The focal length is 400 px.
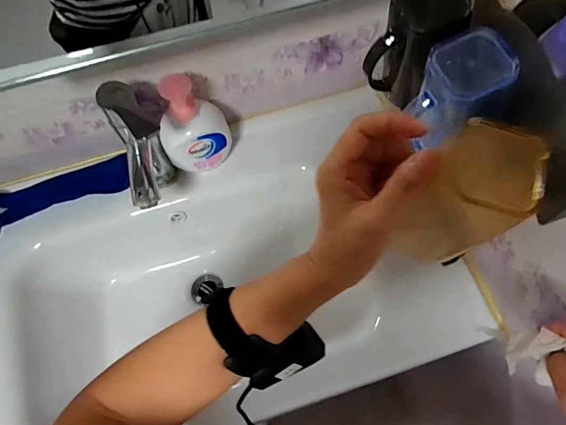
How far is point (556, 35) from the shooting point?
0.303 meters

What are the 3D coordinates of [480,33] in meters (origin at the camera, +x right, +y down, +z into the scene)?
(0.150, -0.133, 0.305)

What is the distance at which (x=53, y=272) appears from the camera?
647 millimetres

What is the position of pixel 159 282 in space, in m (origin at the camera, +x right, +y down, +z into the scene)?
(-0.221, 0.129, 0.726)

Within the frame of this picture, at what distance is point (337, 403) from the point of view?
1.191m

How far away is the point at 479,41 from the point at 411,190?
0.151 metres

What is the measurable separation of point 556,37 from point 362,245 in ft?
0.741

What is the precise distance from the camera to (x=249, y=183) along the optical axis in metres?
0.785

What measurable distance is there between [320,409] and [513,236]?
94.2 cm

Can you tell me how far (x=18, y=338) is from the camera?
602 millimetres

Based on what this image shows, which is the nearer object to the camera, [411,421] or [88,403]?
[88,403]

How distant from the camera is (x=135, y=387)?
29.2 centimetres

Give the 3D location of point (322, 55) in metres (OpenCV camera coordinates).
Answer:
(0.064, -0.244, 0.646)

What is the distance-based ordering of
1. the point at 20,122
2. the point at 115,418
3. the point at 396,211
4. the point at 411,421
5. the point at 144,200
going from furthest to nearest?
the point at 411,421 → the point at 20,122 → the point at 144,200 → the point at 115,418 → the point at 396,211

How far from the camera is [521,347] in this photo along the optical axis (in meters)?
0.328

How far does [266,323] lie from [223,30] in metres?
0.423

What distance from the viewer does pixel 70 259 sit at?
66.2 cm

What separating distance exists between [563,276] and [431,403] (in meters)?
0.871

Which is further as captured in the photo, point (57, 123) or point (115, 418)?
point (57, 123)

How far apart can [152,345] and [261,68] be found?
45.9cm

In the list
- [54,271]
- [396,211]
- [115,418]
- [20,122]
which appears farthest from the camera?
[54,271]

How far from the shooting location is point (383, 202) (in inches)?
9.42
